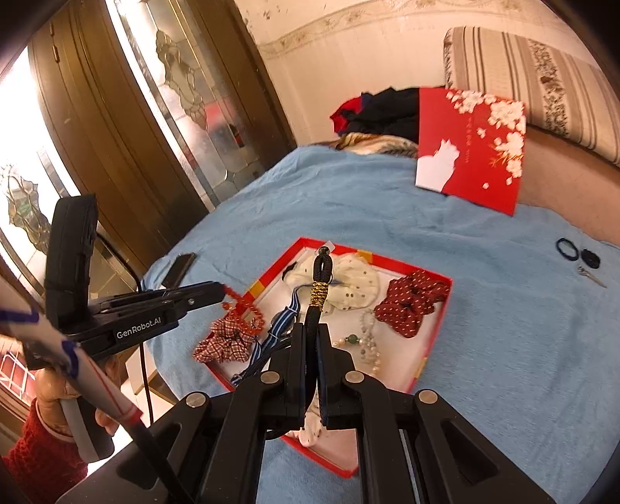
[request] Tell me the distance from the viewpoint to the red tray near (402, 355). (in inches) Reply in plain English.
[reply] The distance between the lens and the red tray near (402, 355) is 9.6 inches.
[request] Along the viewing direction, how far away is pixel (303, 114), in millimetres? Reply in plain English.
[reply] Pixel (303, 114) appears at a camera distance of 1071 millimetres.
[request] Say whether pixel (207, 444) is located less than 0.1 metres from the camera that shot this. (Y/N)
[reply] Y
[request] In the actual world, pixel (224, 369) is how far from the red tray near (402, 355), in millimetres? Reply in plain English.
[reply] Pixel (224, 369) and the red tray near (402, 355) sit about 232 millimetres from each other.
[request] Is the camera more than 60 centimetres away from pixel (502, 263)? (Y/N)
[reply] N
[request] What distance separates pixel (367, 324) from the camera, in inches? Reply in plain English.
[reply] Pixel (367, 324) is at a depth of 11.2 inches.
